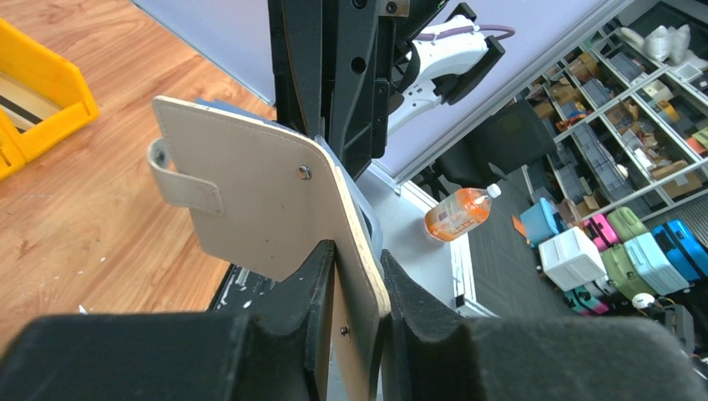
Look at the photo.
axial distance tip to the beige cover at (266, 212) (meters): 0.023
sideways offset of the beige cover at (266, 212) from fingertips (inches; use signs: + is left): 1.7
